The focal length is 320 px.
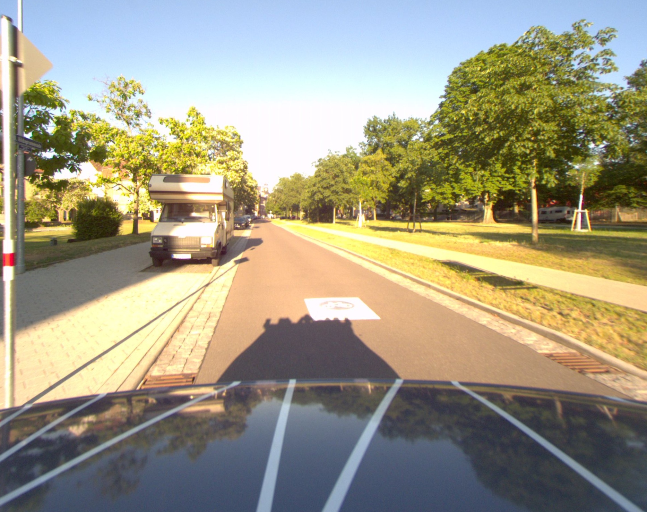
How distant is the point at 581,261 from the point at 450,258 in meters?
3.90

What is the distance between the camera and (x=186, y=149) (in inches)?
689

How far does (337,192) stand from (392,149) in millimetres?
29695

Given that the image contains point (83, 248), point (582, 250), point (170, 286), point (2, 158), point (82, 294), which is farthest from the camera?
point (582, 250)

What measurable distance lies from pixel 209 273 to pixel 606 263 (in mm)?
11869

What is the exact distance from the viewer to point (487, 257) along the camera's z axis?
12.3 m

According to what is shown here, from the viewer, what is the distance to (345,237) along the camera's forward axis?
2458 cm

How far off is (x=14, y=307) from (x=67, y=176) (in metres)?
6.11

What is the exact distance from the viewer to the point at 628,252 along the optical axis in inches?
553

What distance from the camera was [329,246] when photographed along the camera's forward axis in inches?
724

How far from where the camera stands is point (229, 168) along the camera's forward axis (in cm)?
4616

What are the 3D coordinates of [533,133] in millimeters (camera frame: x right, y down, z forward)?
(6501, -3872, 10266)

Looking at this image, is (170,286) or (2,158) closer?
(170,286)

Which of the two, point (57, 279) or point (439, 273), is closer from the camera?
point (57, 279)

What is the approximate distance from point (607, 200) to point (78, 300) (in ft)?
187

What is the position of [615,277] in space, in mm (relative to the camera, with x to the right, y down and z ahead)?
(6986, 445, 8534)

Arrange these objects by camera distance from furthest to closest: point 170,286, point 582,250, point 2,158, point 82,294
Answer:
point 582,250, point 2,158, point 170,286, point 82,294

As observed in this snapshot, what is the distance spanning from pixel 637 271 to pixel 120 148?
802 inches

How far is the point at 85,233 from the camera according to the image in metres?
18.1

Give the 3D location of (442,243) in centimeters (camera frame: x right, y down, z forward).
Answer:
(615, -75, 1754)

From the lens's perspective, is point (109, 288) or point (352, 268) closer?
point (109, 288)

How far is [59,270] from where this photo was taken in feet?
27.3

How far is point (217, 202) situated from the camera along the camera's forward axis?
9096 millimetres
